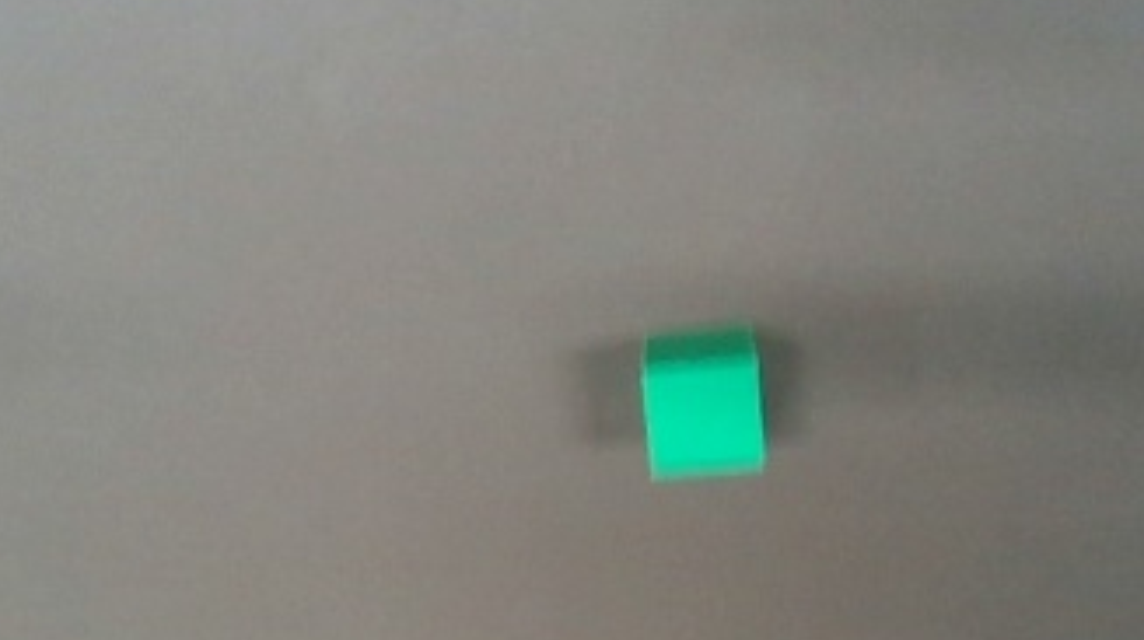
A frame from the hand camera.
The green cube has a width of 3.5 cm.
The camera sees the green cube at a depth of 41.7 cm.
